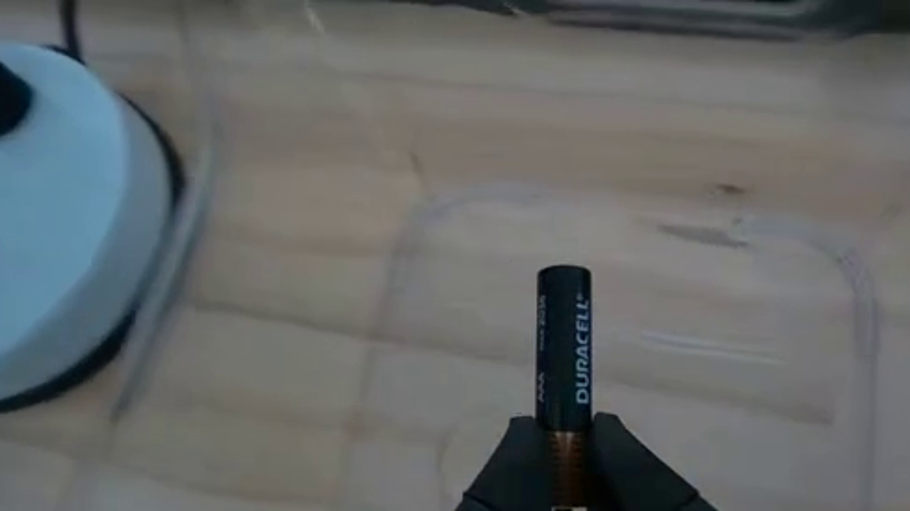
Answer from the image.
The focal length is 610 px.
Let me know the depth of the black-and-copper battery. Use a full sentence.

The picture puts the black-and-copper battery at a depth of 11.0 centimeters.

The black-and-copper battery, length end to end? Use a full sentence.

The actual length of the black-and-copper battery is close to 4.3 centimeters.

